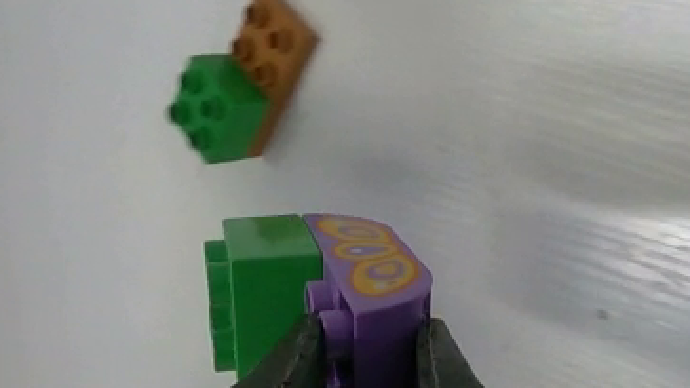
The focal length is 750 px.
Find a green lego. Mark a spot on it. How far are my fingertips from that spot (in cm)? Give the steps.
Where the fingertips would meet: at (372, 335), depth ≈ 14.9 cm
Green lego: at (221, 109), depth ≈ 28.7 cm
Ahead = object depth − fingertip depth = 28.7 − 14.9 = 13.8 cm
Right of the fingertips ≈ -6.3 cm
Down from the fingertips ≈ -7.0 cm
Distance = √(ahead² + right² + down²) = √(13.8² + (-6.3)² + (-7.0)²) = 16.7 cm
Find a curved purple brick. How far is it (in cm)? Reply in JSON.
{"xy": [369, 299], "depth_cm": 13.6}
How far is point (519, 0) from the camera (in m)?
0.226
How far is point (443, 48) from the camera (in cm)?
24.8
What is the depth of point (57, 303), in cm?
47.8
